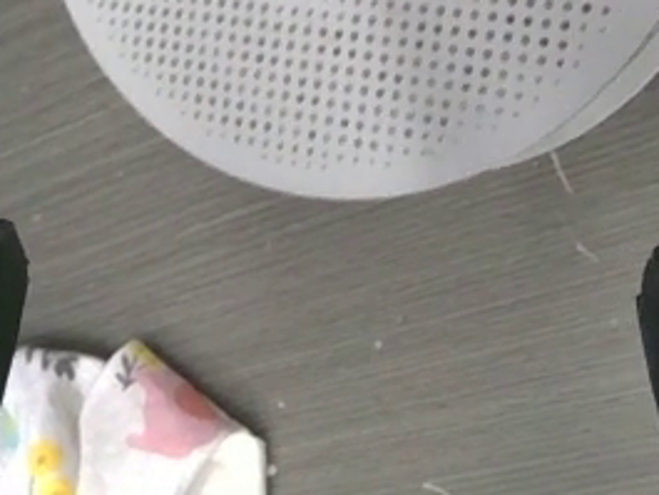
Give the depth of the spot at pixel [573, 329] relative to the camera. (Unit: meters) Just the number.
0.333
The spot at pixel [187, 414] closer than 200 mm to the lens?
No
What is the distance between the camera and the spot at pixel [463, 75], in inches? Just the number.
10.5
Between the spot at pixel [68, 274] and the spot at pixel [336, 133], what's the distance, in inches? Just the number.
6.8
